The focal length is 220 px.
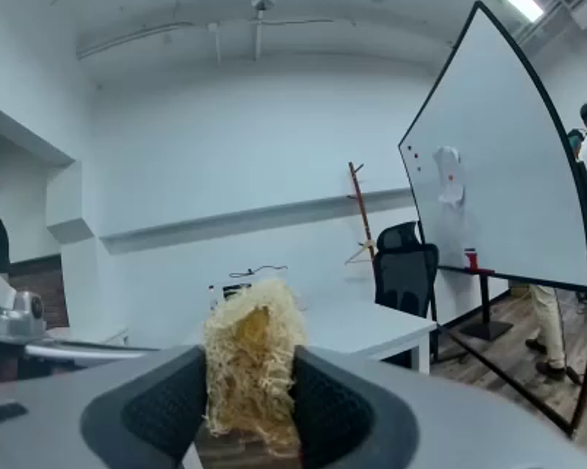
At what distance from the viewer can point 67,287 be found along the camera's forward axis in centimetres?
119.5

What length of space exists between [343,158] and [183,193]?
135.4 centimetres

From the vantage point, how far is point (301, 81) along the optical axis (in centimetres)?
191.0

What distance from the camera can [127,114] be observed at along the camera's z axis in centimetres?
152.4

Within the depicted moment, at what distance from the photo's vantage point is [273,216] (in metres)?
1.801

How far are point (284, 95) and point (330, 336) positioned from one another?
6.443ft

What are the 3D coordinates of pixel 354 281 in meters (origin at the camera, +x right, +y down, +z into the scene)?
(0.514, 0.388, 1.853)

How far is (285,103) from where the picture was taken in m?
1.836

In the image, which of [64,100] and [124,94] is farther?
[124,94]

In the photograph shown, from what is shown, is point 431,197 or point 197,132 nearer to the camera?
point 431,197

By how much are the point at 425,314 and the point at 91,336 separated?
1.967m

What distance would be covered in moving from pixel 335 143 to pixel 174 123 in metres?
1.407

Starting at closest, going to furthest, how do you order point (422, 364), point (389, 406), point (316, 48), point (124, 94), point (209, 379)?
1. point (389, 406)
2. point (209, 379)
3. point (422, 364)
4. point (124, 94)
5. point (316, 48)

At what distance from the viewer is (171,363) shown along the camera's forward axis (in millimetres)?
72

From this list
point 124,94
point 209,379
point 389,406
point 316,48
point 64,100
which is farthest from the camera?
point 316,48

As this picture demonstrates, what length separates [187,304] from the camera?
5.112 feet

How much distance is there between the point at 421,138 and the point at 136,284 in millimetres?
2274

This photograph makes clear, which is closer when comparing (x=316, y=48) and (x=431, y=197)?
(x=431, y=197)

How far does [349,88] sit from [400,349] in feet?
7.408

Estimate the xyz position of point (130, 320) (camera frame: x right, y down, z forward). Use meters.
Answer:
(-1.317, 0.731, 1.436)

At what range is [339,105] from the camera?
1.939 metres

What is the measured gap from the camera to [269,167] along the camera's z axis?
1714 millimetres

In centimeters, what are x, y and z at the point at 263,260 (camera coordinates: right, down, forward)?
(-23.3, 20.9, 172.9)
